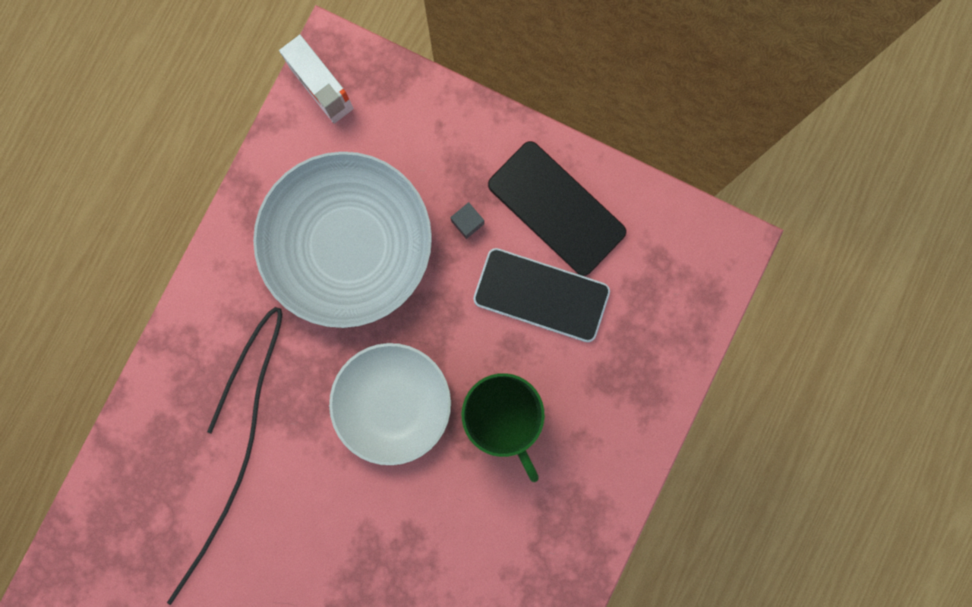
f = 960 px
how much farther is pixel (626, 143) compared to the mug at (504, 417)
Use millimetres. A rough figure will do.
762 mm
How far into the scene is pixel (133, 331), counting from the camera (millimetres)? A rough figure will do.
1926 mm
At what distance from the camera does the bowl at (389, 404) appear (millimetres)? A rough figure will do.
1055 mm
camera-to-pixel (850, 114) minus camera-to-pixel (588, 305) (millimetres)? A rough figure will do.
904 mm
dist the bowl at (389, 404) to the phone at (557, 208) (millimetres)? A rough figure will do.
286 mm
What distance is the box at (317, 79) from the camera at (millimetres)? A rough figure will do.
1029 mm
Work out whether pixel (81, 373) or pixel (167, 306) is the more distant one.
pixel (81, 373)
